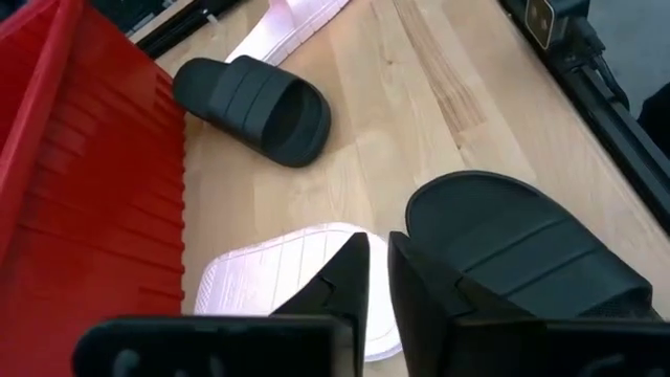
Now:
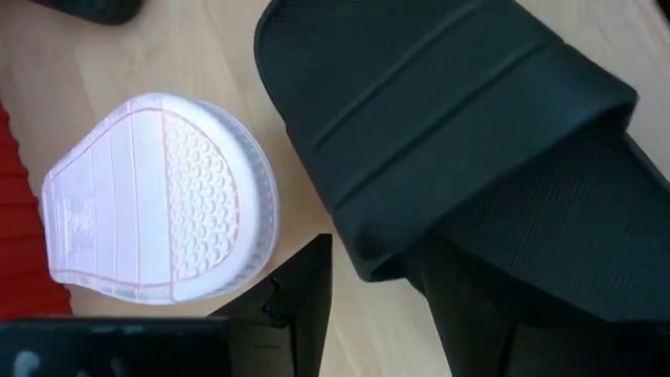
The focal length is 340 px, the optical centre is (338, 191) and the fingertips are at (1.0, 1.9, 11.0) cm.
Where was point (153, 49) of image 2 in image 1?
[315, 188]
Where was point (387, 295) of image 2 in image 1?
out of view
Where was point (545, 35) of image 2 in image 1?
[597, 244]
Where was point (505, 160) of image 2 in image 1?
[572, 308]
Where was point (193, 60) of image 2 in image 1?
[344, 201]
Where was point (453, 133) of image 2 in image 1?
[541, 288]
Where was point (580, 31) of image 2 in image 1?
[617, 241]
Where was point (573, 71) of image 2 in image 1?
[611, 267]
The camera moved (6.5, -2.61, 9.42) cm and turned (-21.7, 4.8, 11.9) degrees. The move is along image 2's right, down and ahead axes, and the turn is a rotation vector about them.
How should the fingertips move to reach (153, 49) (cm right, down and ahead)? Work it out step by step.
Match in image 1: (315, 188)
Lens distortion: small
Corrected for the turn = (315, 188) rotated by (21.7, -4.8, -11.9) degrees = (269, 61)
Shift in x = 269 − 153 = 116 px
Pixels from centre = 269 − 338 = -69 px
Depth = (focal length × move right − pixels from centre × move ahead) / shift = (340 × 6.5 − (-69) × 9.42) / 116 = (2210 − (-649.98)) / 116 = 2859.98 / 116 = 24.7 cm
Right of the camera ≈ -13.6 cm
Down from the camera ≈ -10.5 cm
Offset = (right, down, depth) − fingertips = (-13.6, -10.5, 24.7) − (1.0, 1.9, 11.0) = (-14.6, -12.4, 13.7) cm
Would the fingertips close on that exact spot? no
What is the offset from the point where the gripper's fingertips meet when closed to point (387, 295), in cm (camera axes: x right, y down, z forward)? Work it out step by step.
Match in image 1: out of view, so can't triangulate
Depth by eye ≈ 18.1 cm
Right of the camera = (x − centre x) × depth / focal length = (387 − 338) × 18.1 / 340 = 2.6 cm
Down from the camera = (y − centre y) × depth / focal length = (295 − 191) × 18.1 / 340 = 5.5 cm
Offset = (right, down, depth) − fingertips = (2.6, 5.5, 18.1) − (1.0, 1.9, 11.0) = (1.6, 3.6, 7.1) cm
Would the fingertips close on that exact spot? no
